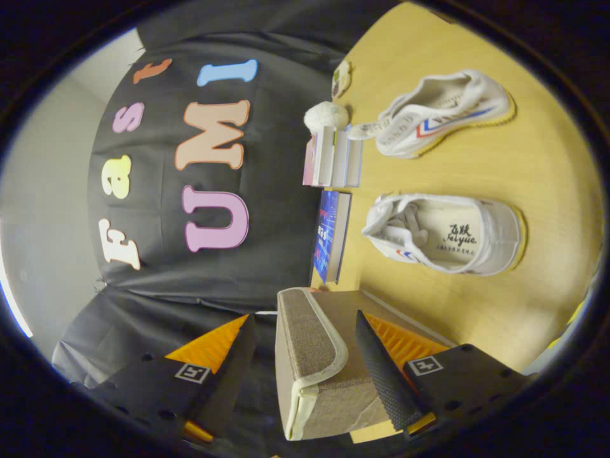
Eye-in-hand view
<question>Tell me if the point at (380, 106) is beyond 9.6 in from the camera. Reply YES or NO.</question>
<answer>YES.</answer>
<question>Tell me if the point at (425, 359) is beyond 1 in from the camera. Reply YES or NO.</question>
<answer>YES.</answer>
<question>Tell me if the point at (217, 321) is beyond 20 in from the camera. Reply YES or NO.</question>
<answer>YES.</answer>
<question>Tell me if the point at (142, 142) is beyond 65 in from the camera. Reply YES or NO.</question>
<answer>NO.</answer>
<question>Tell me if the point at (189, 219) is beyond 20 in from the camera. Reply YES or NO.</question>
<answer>YES.</answer>
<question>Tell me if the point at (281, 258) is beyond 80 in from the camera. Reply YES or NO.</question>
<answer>NO.</answer>
